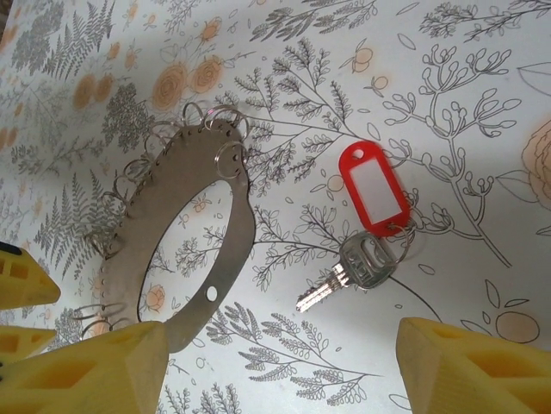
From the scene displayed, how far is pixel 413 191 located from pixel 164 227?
16.6 cm

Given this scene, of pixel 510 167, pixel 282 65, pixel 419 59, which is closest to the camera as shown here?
pixel 510 167

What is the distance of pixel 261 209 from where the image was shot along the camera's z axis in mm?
193

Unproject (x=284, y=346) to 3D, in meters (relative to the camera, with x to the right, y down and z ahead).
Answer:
(0.003, 0.070, 0.168)

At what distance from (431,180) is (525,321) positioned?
63 mm

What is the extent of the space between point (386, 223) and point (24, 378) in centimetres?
13.3

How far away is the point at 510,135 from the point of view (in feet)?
0.43

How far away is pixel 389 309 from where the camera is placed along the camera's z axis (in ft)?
0.47

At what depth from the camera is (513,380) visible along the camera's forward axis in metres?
0.06

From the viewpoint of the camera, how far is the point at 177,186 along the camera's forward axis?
236mm

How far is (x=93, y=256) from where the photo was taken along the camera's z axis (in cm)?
27.9

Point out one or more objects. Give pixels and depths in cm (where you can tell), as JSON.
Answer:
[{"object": "flowery table", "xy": [482, 96], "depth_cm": 14.1}, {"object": "red tag", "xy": [374, 189], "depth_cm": 15.6}, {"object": "keys", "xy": [368, 260], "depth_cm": 15.2}, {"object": "keyring", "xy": [239, 242]}]

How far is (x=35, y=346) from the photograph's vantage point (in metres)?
0.20

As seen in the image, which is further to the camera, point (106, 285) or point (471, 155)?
point (106, 285)

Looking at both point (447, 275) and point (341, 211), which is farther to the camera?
point (341, 211)

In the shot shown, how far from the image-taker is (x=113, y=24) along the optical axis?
0.35 metres

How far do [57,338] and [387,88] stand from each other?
1.050 feet

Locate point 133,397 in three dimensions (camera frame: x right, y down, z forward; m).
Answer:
(-0.032, 0.042, 0.073)
